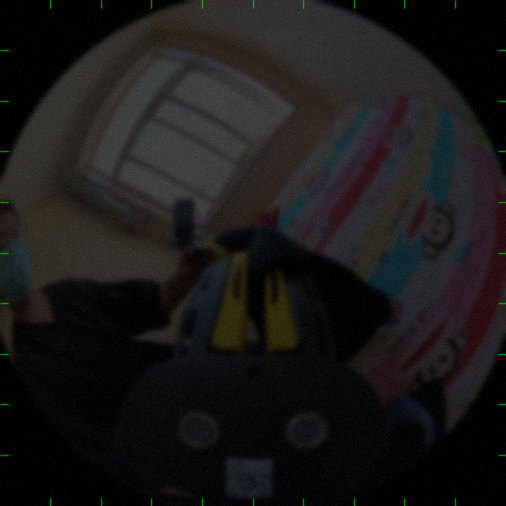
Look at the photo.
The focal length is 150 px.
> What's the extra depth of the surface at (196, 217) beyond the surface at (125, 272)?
2 feet
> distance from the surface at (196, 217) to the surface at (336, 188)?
5 feet
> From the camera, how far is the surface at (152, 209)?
5 feet
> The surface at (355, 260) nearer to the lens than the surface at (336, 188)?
yes
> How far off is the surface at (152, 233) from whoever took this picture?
5 feet
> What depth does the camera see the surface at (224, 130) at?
4 feet
